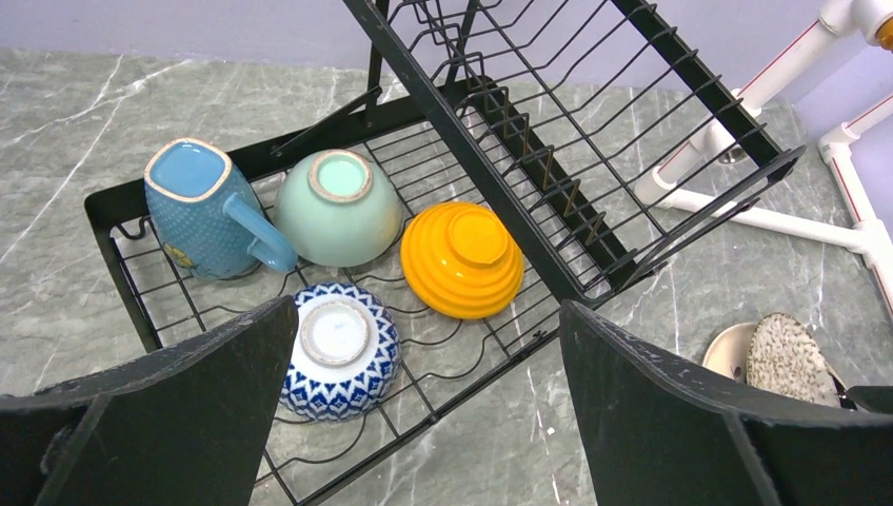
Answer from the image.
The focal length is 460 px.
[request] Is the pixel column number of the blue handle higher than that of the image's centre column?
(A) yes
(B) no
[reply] (B)
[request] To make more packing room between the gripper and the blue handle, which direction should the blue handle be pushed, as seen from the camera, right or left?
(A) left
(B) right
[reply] (A)
